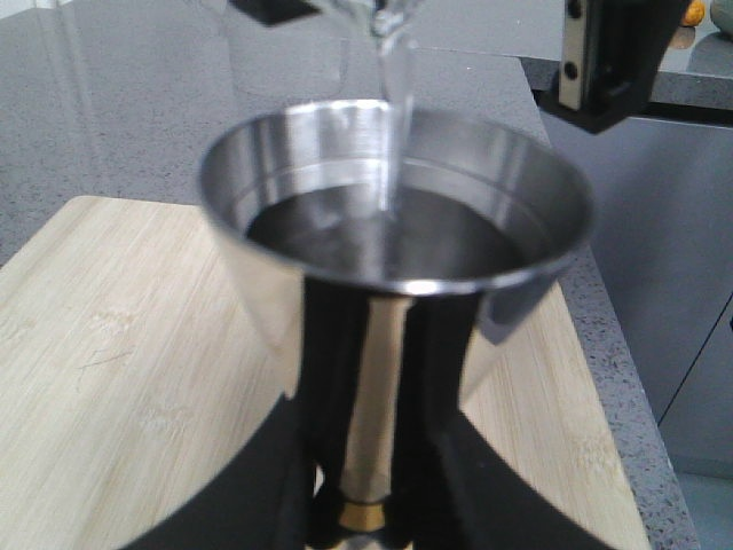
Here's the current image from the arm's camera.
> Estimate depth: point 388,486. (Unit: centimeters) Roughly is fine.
8 cm
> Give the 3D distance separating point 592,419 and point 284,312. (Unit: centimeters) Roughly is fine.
19 cm
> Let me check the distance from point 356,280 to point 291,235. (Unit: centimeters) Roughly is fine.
5 cm
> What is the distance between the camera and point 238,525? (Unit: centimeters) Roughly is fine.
6 cm
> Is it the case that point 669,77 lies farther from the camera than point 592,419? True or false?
True
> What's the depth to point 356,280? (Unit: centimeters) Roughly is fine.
7 cm
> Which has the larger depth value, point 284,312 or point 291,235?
Point 291,235
